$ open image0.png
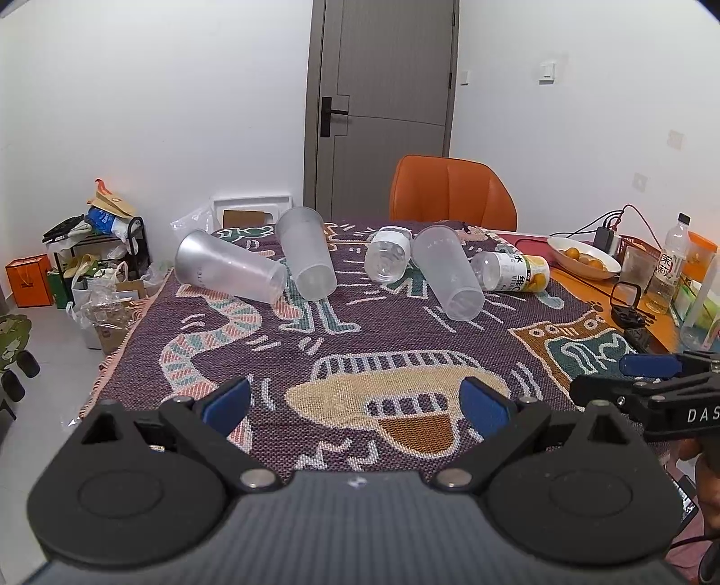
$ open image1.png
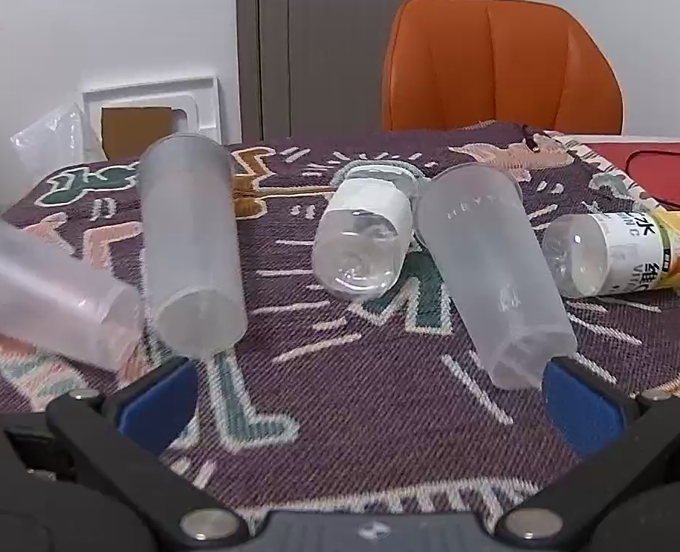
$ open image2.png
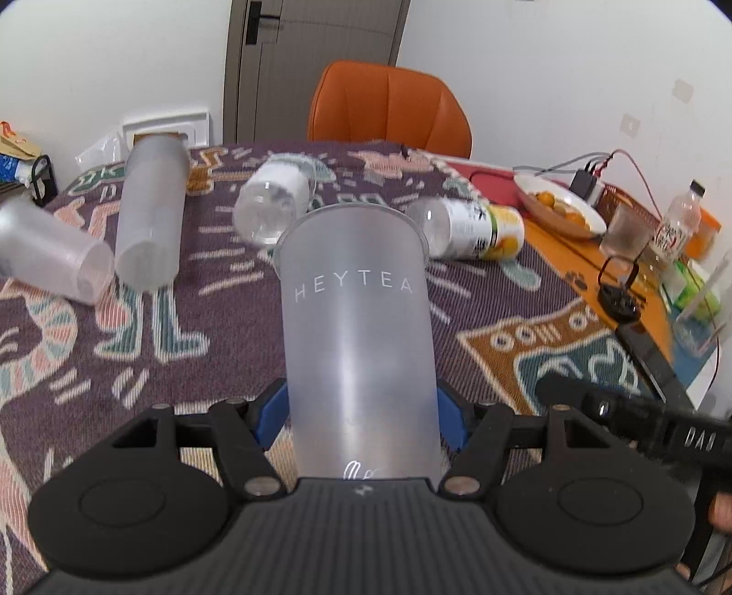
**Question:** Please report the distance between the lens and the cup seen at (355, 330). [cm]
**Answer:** roughly 12.2 cm

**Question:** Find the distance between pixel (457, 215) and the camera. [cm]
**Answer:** roughly 31.5 cm

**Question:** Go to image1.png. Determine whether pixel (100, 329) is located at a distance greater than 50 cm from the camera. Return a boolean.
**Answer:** false

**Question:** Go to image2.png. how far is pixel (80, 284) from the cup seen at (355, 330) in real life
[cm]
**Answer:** roughly 24.1 cm

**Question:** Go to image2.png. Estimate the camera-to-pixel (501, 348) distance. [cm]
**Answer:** roughly 27.3 cm

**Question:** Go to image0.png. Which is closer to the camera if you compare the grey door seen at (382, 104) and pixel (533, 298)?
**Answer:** pixel (533, 298)

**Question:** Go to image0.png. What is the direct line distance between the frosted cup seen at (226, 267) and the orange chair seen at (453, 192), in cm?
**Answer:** roughly 87.6 cm

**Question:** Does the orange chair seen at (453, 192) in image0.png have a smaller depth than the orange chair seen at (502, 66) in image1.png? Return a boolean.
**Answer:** false

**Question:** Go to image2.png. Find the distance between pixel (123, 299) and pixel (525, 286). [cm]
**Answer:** roughly 40.3 cm

